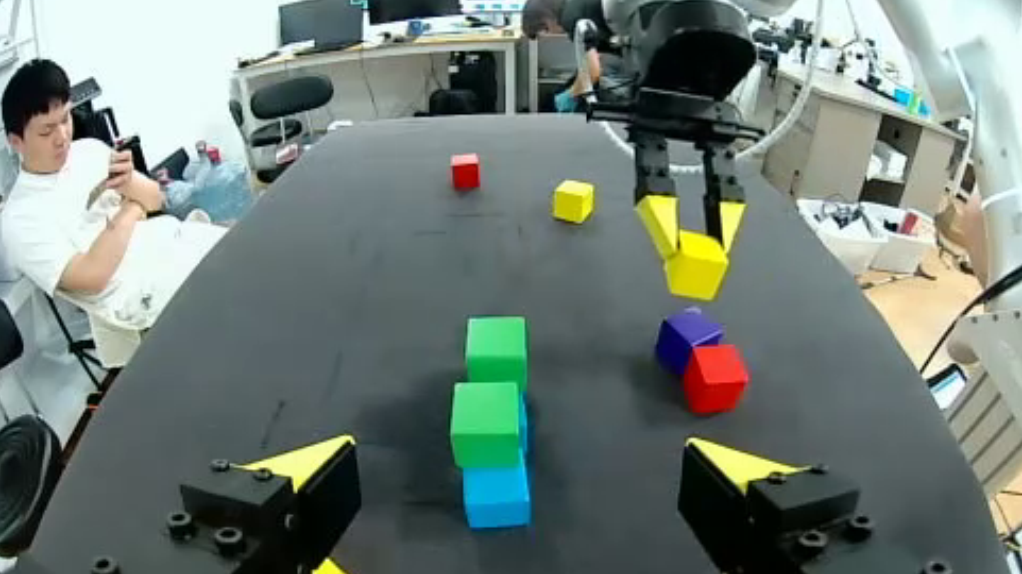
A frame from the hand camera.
More than 4 centimetres wide: is that true of the green cube seen at (485, 411)? True or false?
=> false
Any idea how far the green cube seen at (485, 411) is from the red cube seen at (717, 373) (centimetres)? Number only.
=> 14
Work out how far the yellow cube seen at (574, 198) is from the camera's viewpoint. Answer in centimetres. Number only.
=> 43
How far away does the red cube seen at (717, 373) sit from the point where this was shot (centimetres)? Number only.
=> 24
distance from the yellow cube seen at (574, 198) to the dark purple cube seen at (689, 330) (centimetres)? Number only.
=> 20
